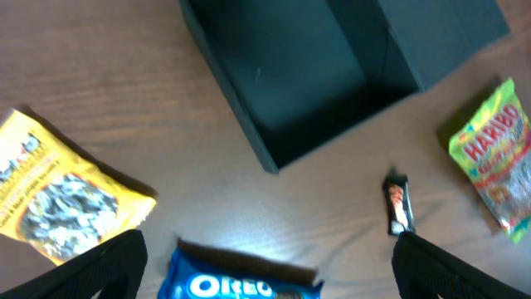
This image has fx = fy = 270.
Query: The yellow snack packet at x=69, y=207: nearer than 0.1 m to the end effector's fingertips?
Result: no
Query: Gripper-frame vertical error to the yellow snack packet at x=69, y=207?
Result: 0.099 m down
